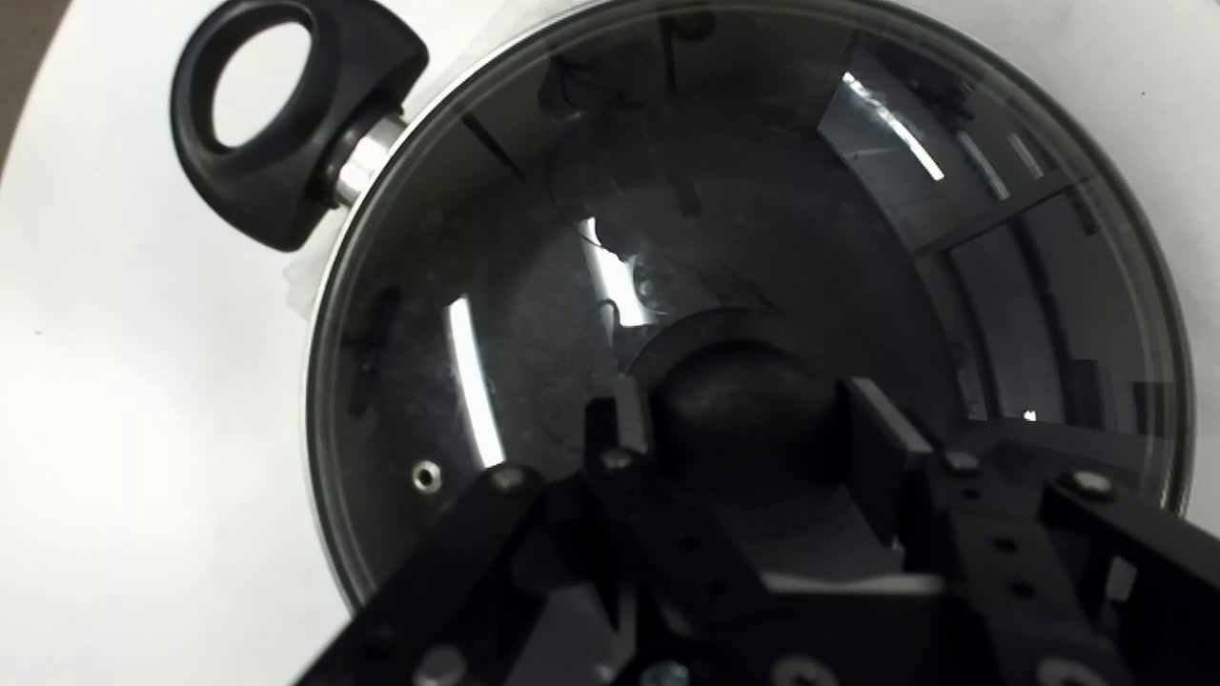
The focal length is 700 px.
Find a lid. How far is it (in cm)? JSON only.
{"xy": [777, 179], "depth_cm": 21.3}
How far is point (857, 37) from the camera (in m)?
0.20
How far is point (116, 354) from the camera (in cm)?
32.4
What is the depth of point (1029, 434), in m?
0.21
